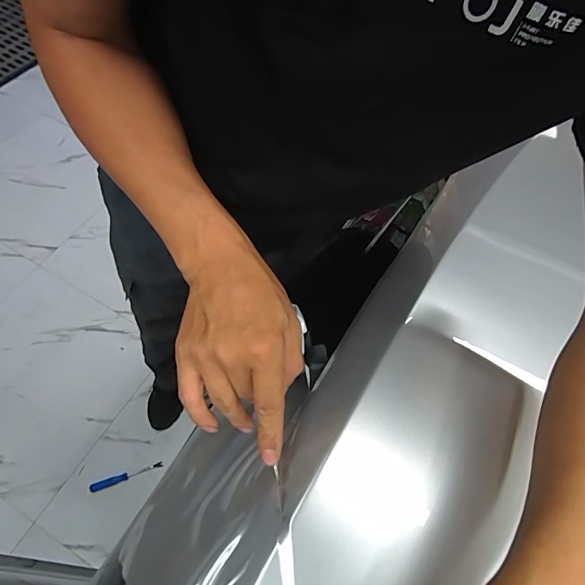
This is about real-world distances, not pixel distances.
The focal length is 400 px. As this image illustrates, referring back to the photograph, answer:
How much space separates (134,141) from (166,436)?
1118 millimetres

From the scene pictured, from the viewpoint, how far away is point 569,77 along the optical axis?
0.211 meters

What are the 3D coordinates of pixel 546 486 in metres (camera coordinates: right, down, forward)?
(0.155, 0.119, 0.242)

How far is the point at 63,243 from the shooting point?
1.547 m

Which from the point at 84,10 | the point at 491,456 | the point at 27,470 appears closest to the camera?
the point at 84,10

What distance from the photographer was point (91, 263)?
1.505 meters

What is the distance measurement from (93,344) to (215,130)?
123.9 cm

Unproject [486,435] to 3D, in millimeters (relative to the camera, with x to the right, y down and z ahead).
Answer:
(166, 123, 339)

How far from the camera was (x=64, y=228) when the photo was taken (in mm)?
1573

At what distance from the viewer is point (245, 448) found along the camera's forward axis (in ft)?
1.202

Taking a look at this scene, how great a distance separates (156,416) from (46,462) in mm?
332

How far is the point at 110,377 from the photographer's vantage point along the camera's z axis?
132.3cm

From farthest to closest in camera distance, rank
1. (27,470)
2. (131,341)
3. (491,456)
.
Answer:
(131,341), (27,470), (491,456)

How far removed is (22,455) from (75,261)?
692 millimetres

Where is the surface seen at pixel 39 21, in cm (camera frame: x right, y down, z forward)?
(-18.4, -19.8, 28.8)

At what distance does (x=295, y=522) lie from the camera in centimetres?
29.4

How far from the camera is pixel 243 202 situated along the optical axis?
40.6 centimetres

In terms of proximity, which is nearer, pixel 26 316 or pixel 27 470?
pixel 27 470

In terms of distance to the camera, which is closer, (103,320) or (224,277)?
(224,277)

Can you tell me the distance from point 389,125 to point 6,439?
1.437 meters

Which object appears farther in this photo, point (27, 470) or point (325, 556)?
point (27, 470)

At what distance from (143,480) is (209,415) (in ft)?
3.412

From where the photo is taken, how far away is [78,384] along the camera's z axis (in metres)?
1.307
